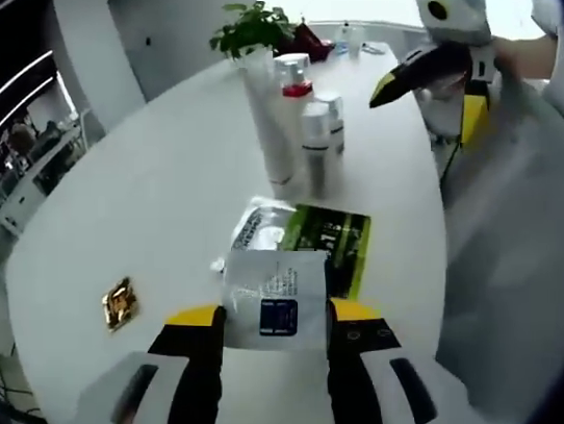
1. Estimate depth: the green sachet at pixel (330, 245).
~9.4 in
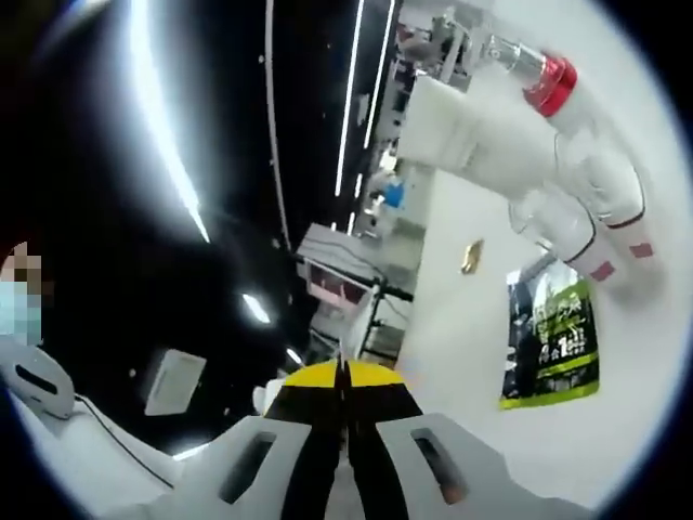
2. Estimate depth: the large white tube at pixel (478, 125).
~3.6 in
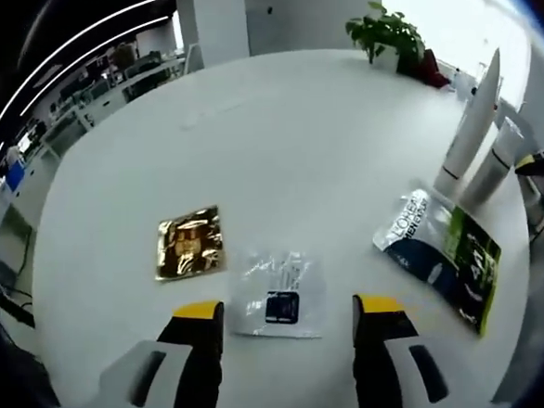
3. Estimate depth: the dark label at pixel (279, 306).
~4.8 in
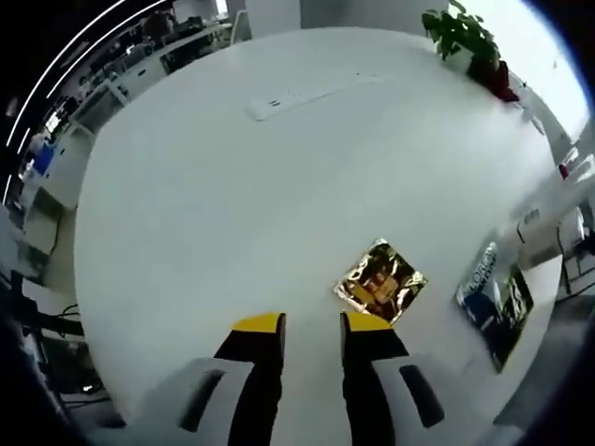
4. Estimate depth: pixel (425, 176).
~8.0 in
